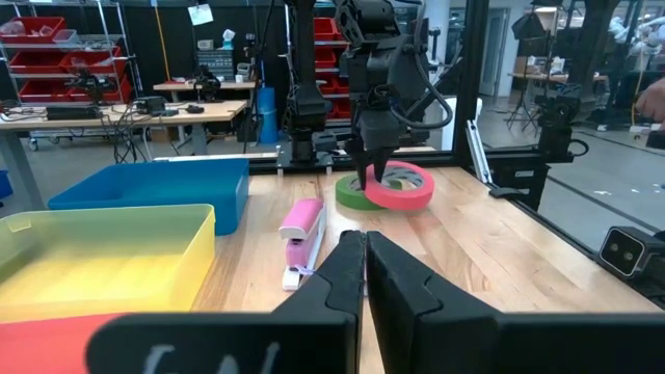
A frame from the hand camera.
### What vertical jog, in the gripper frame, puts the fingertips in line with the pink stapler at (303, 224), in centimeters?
Down: 9.6 cm

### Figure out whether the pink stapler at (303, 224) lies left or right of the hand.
Left

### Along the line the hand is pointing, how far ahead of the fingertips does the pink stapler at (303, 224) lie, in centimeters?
21.6 cm

